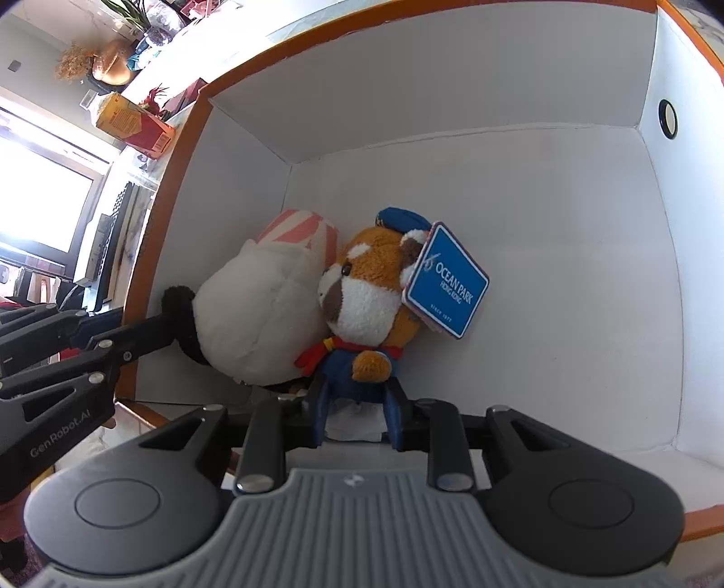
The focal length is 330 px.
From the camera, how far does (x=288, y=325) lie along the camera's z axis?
17.8 cm

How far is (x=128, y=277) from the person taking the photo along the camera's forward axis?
1.355 ft

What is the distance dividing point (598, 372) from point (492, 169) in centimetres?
14.4

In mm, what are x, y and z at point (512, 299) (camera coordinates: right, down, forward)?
(89, -3, 180)

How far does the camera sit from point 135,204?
46.8cm

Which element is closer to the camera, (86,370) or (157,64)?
(86,370)

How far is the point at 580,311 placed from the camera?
6.28 inches

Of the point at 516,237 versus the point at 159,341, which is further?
the point at 516,237

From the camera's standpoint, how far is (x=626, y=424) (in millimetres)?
132

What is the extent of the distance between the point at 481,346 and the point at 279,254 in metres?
0.125

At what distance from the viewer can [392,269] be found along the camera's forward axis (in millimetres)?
157

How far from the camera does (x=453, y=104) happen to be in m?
0.191

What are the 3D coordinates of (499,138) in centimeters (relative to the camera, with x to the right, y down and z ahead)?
(9.9, -11.6, 20.1)

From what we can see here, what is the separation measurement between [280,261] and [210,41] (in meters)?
1.890

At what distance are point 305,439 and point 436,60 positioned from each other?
0.202m

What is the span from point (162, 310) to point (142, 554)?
0.576 feet

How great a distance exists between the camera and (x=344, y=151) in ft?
0.852

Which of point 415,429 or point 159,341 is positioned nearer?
point 415,429

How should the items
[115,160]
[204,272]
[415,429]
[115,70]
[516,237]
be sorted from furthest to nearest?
[115,160] > [115,70] > [204,272] > [516,237] > [415,429]

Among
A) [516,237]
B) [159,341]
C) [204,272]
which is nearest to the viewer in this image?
[159,341]

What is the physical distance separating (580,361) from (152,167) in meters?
0.626

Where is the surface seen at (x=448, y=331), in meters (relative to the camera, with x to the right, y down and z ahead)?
(0.047, 0.014, 0.168)

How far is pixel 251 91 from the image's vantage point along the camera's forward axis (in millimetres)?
193
